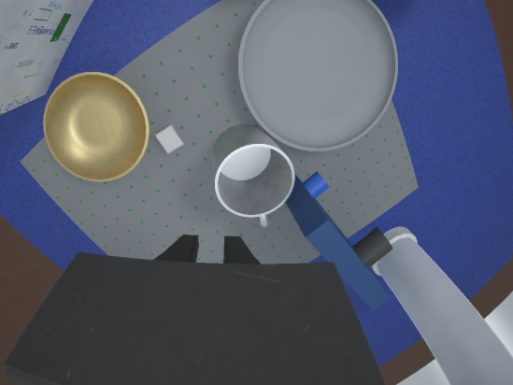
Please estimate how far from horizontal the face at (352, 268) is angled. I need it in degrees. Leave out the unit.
0
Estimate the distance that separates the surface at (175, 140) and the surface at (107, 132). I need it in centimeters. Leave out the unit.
8
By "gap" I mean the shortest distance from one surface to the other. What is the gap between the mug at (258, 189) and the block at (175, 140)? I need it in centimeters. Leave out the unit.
3
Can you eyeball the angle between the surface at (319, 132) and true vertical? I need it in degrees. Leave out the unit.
66
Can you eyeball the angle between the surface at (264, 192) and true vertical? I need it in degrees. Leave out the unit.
2
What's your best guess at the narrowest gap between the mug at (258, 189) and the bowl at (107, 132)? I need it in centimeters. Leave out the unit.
7
